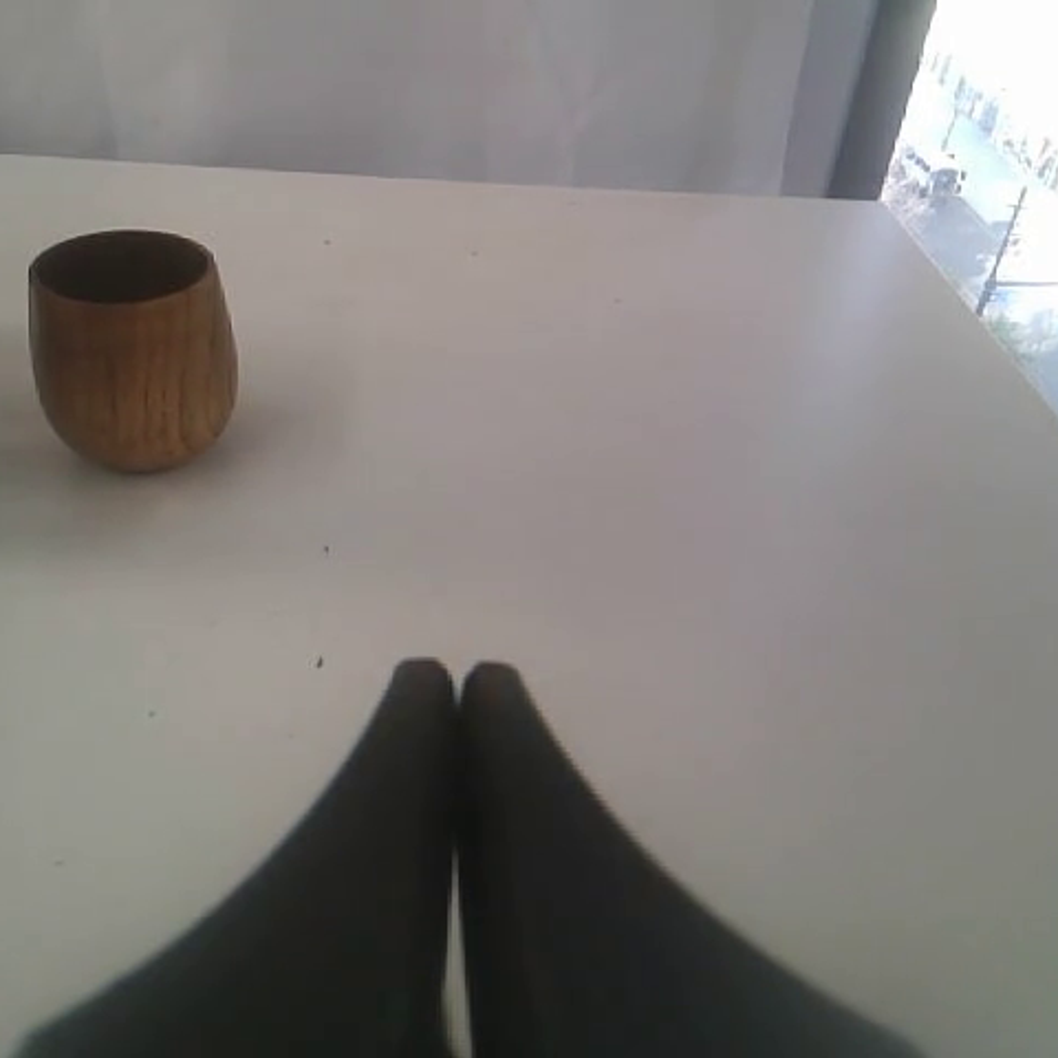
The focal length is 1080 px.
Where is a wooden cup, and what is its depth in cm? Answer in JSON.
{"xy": [133, 353], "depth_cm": 41.9}
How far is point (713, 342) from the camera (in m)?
0.58
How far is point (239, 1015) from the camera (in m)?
0.06
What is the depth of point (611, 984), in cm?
6.2
